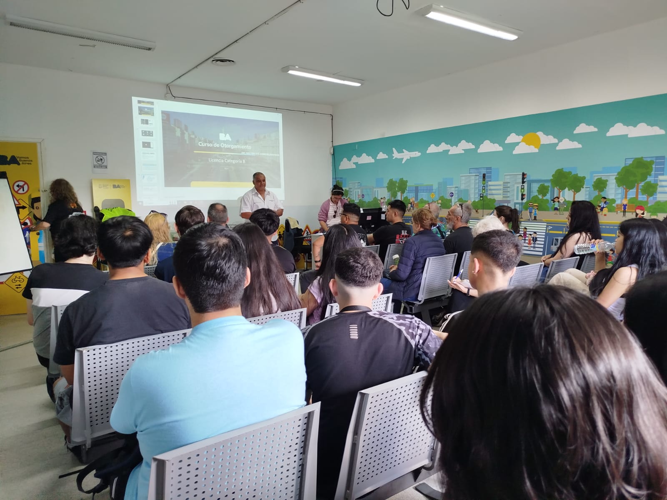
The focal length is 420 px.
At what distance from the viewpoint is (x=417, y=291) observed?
157 inches

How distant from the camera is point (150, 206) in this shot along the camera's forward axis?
689cm

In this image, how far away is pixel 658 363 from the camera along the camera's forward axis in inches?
46.5

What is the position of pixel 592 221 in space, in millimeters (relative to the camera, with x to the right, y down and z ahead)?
(2392, -268, 3883)

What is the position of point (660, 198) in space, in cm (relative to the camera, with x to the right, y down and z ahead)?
(356, -56, 458)

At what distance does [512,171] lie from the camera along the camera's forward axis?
5840mm

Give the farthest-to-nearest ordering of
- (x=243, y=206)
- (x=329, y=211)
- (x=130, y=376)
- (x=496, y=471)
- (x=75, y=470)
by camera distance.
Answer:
(x=329, y=211) → (x=243, y=206) → (x=75, y=470) → (x=130, y=376) → (x=496, y=471)

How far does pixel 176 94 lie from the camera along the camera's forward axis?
7023 mm

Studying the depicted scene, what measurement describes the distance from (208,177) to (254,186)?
0.84 meters

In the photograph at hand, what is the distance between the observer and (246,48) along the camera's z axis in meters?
5.24

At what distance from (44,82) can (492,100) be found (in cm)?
630

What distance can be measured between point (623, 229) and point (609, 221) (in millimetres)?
3142

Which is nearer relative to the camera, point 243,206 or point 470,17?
point 470,17

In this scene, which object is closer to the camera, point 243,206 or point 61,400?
point 61,400

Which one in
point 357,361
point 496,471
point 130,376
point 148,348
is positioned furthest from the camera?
point 148,348

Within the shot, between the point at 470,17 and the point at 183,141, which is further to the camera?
the point at 183,141

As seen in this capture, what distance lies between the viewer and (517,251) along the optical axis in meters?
2.17

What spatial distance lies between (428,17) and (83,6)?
10.9 feet

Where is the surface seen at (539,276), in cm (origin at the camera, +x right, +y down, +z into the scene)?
(187, 24, 382)

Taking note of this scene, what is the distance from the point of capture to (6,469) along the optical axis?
7.54ft

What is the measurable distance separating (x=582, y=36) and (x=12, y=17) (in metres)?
6.08

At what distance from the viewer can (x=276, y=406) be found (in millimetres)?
1158

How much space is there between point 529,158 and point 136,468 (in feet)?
18.9
